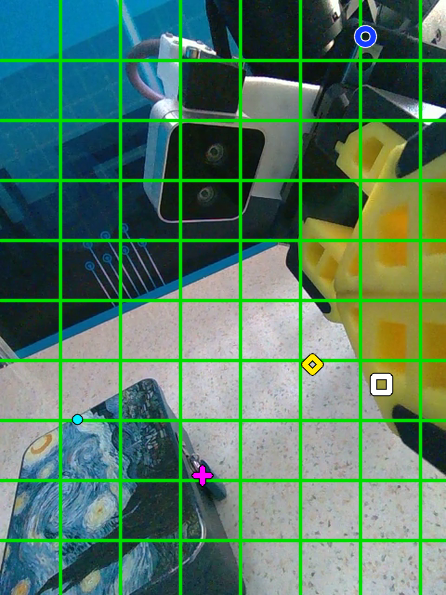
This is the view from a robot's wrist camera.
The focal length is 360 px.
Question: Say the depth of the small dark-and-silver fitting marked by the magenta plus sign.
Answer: about 27.4 centimetres

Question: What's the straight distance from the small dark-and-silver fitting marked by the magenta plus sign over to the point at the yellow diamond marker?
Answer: about 16.3 centimetres

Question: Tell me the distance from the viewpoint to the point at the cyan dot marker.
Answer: about 32.4 centimetres

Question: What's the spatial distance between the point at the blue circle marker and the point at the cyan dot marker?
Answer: about 33.6 centimetres

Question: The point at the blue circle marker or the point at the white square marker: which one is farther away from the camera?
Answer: the point at the blue circle marker

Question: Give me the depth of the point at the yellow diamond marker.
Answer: about 37.7 centimetres

